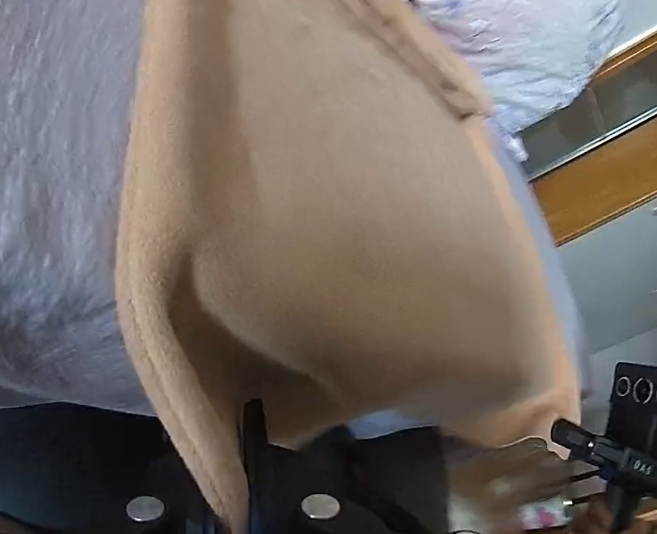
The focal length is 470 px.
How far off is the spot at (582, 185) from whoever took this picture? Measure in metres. 1.693 metres
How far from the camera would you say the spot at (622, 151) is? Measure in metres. 1.586 metres
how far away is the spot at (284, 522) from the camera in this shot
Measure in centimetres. 7.3 centimetres
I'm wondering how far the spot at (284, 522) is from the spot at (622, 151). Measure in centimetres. 199.1 centimetres
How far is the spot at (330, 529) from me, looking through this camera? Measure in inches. 2.7 inches
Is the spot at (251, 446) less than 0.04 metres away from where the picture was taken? No
